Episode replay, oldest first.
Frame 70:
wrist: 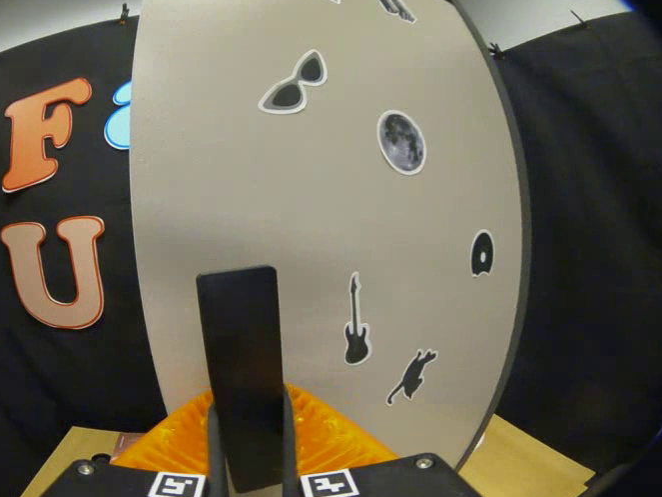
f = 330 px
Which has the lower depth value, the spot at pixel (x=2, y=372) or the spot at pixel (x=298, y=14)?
spot at pixel (x=298, y=14)
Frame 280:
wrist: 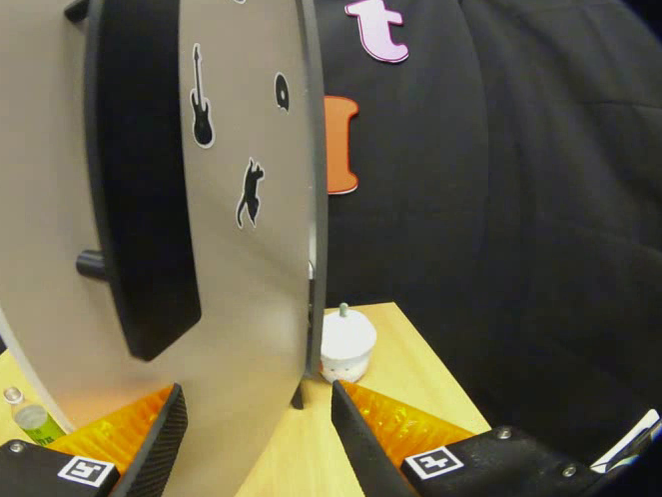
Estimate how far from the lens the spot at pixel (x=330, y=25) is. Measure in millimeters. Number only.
222
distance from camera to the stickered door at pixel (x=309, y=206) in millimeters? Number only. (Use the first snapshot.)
182
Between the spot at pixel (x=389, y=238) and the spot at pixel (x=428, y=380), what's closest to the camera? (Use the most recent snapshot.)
spot at pixel (x=428, y=380)
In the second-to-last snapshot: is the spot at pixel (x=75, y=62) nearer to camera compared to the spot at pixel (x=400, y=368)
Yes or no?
no
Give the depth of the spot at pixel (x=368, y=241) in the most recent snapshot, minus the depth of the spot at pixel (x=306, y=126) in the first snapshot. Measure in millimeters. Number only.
118
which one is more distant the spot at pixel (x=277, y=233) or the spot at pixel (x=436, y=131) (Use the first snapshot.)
spot at pixel (x=436, y=131)
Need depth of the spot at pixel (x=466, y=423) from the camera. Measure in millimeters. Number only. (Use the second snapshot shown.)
146
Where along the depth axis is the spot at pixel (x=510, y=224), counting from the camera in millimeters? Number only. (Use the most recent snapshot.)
283
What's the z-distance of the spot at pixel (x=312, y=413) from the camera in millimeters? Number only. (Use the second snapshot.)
171
